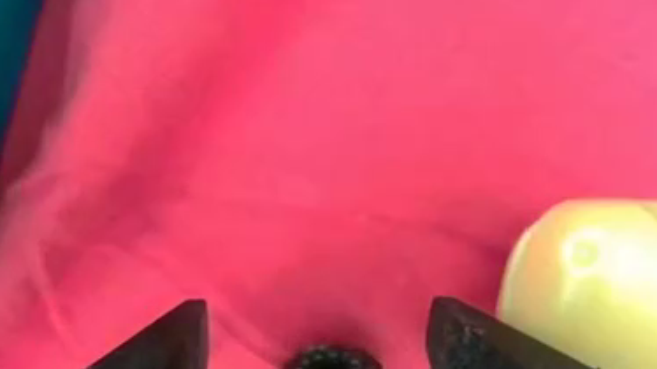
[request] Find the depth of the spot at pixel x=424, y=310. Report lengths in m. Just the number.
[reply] 0.10
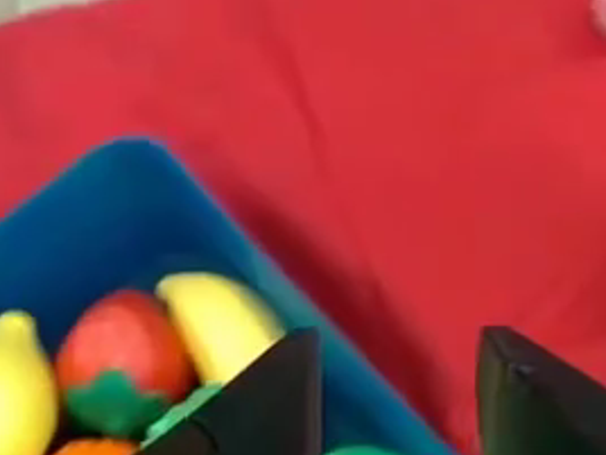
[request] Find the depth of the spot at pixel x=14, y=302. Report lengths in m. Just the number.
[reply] 0.25
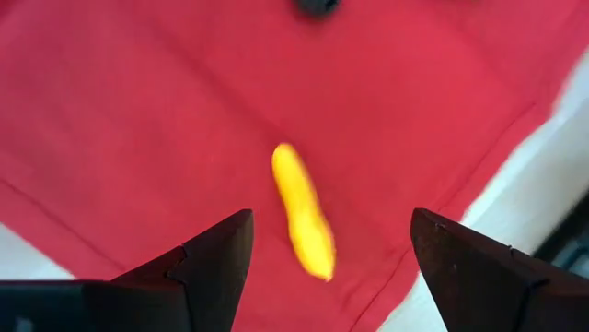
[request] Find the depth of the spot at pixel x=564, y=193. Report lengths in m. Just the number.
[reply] 0.18
